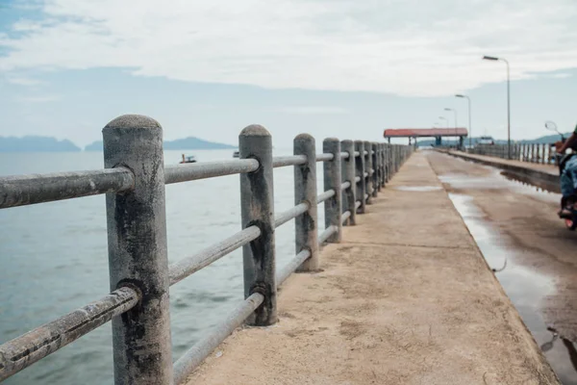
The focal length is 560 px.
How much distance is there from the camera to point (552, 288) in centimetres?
455

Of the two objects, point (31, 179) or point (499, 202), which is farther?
point (499, 202)

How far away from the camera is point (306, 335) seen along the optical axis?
3031 millimetres

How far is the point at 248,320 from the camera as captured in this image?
10.5ft

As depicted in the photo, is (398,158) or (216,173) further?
(398,158)

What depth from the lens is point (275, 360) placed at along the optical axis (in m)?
2.66

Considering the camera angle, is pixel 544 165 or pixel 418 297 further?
pixel 544 165

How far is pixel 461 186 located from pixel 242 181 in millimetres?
13701

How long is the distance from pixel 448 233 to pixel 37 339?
5.67 metres

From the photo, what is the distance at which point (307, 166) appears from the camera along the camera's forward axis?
4.50 m

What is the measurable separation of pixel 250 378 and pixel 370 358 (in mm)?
611

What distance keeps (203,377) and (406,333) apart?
1.17 metres

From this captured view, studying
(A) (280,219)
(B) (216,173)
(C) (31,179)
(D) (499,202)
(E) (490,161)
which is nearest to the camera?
(C) (31,179)

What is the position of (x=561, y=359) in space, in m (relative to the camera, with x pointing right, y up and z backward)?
(1.49, -0.91, -3.04)

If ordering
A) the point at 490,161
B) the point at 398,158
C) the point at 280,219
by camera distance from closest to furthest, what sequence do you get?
the point at 280,219, the point at 398,158, the point at 490,161

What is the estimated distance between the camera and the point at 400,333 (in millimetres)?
3047

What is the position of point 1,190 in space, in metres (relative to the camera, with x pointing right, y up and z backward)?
(-0.63, 0.01, -1.22)

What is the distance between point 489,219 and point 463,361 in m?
6.65

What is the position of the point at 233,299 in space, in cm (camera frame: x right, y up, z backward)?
(-78, -151, -784)

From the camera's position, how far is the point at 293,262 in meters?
4.06

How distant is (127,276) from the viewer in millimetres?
1836

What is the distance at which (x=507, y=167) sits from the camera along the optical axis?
91.6 feet

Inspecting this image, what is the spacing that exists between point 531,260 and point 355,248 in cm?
181
